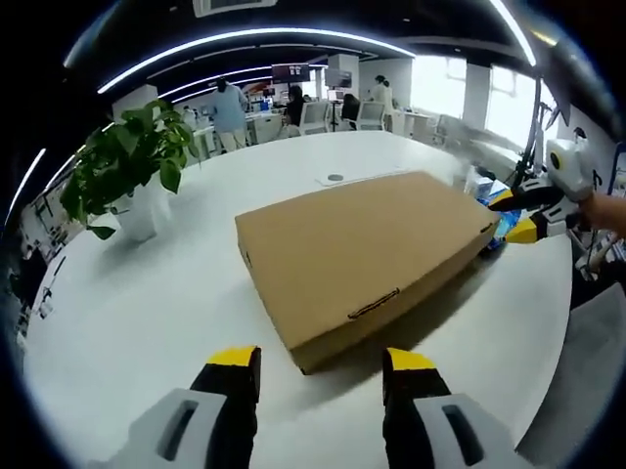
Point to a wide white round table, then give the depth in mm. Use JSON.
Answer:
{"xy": [147, 293], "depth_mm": 238}

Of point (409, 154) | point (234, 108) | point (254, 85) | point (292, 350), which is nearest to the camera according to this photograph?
point (292, 350)

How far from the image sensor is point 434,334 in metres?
0.192

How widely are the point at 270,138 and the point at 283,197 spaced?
2.722 m

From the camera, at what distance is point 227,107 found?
5.885 feet

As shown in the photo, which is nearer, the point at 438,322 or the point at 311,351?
the point at 311,351

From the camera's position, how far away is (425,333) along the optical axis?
0.195 meters

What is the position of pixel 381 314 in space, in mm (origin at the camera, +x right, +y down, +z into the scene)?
(43, 43, 140)

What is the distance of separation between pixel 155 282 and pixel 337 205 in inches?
12.26

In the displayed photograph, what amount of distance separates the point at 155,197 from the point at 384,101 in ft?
11.323

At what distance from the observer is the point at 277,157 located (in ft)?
2.104

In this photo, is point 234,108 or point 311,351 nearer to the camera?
point 311,351

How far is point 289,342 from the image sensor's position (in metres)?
0.113

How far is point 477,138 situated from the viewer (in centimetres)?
270.1

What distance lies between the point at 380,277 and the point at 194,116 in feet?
18.500

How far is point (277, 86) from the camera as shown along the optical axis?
13.637 feet

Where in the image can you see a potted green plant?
[127, 161]

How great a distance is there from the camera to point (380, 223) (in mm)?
189

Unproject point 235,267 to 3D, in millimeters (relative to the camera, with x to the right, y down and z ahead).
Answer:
(-125, 18, 277)
